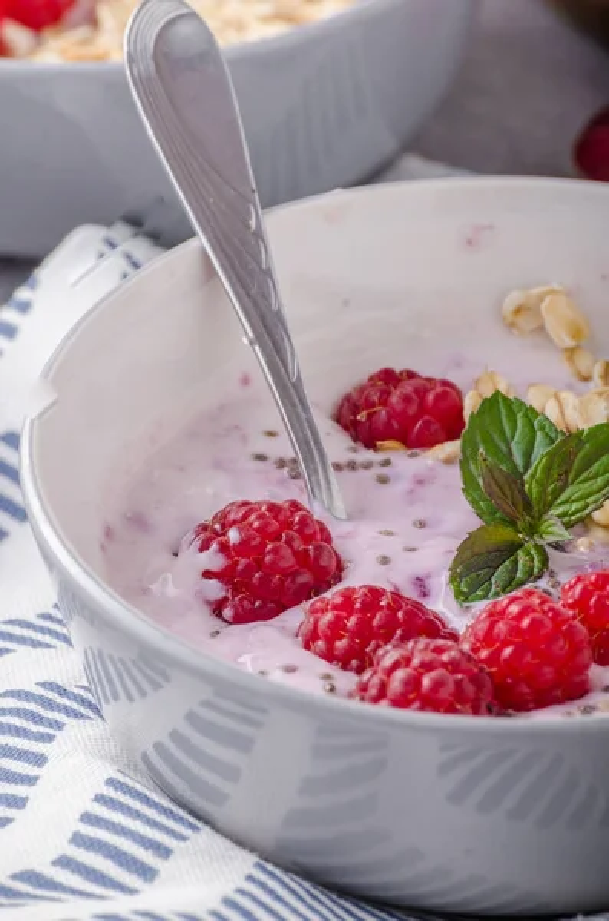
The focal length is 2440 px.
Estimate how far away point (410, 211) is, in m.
0.408
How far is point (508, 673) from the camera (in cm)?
31.9
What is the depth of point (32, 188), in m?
0.438
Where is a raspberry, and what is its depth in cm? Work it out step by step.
Pixel: (266, 557)
Opposite edges: (183, 548), (339, 559)
Apparent size = √((339 − 183)² + (559 − 548)²) = 156 px
Physical size ≈ 2.2 cm
Depth = focal length × physical size ÷ apparent size = 2440 × 2.2 ÷ 156 = 34.4 cm
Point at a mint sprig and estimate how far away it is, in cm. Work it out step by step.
Pixel: (502, 447)
Opposite edges: (471, 505), (523, 402)
Apparent size = √((523 − 471)² + (505 − 402)²) = 115 px
Physical size ≈ 1.7 cm
Depth = focal length × physical size ÷ apparent size = 2440 × 1.7 ÷ 115 = 36.1 cm
